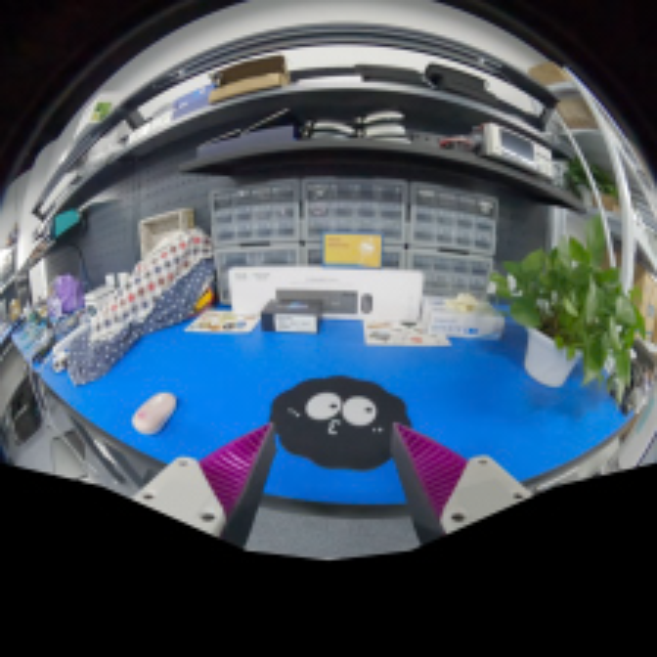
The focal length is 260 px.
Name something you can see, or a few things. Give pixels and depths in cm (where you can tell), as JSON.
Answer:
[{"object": "blue table", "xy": [470, 397], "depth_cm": 40.1}, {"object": "yellow label", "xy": [353, 250], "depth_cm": 63.2}, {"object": "small pink mouse", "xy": [153, 415], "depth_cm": 31.4}, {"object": "potted green plant", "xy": [576, 300]}]

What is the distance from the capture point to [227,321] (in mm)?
707

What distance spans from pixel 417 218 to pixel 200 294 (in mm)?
685

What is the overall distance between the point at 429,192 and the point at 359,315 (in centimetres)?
40.3

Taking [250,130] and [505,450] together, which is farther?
[250,130]

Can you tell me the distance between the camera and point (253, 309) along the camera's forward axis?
73.1cm

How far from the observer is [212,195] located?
0.654 m

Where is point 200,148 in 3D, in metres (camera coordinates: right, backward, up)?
(-0.382, -0.545, 0.534)

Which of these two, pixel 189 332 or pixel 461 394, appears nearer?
pixel 461 394

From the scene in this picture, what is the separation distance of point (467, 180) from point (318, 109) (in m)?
0.556

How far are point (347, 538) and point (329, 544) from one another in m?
0.078

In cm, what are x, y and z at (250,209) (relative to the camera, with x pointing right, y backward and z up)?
(-23.1, -67.5, 34.7)

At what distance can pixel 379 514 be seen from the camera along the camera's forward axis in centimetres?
24.1

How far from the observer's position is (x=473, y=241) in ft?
2.091

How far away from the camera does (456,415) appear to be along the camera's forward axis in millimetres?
365

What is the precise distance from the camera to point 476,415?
0.358 m

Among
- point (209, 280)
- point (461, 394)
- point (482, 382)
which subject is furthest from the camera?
point (209, 280)

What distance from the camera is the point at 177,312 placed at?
0.674m
